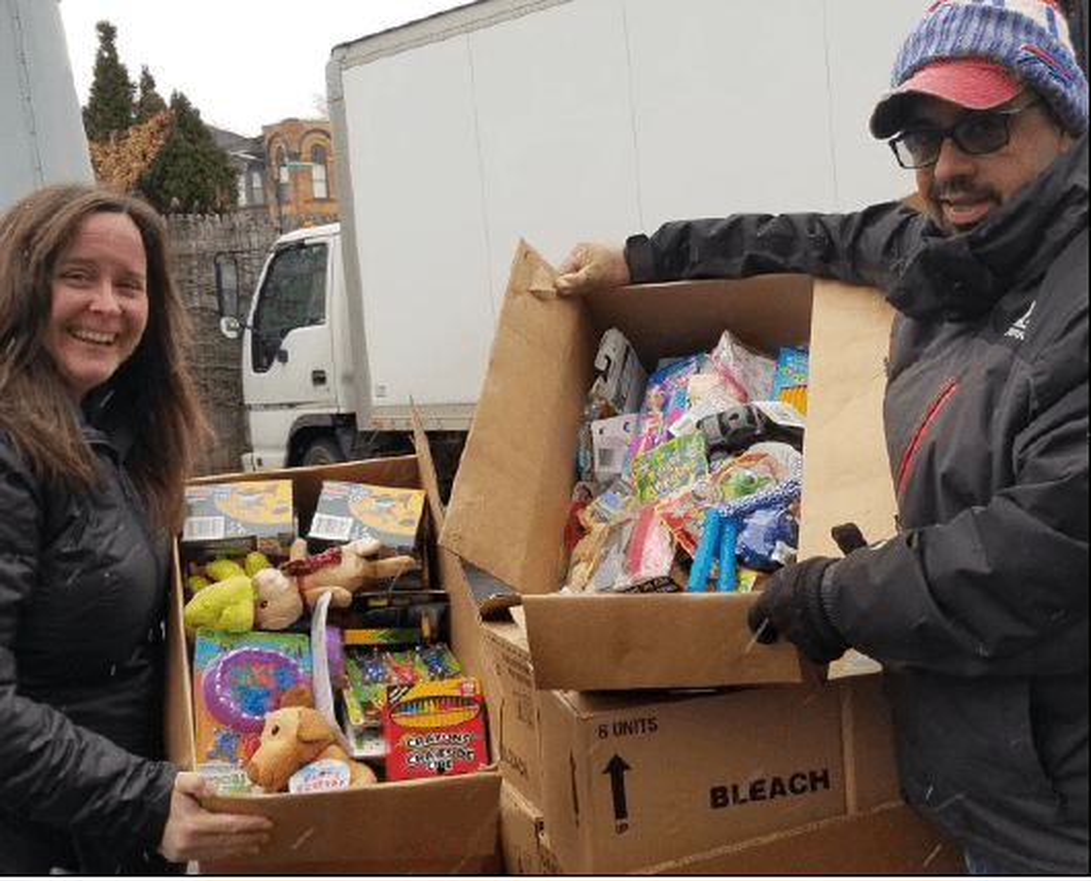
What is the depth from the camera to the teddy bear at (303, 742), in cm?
200.8
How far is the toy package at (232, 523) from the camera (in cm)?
259.2
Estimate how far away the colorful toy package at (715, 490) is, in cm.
241.8
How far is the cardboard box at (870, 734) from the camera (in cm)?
197.8
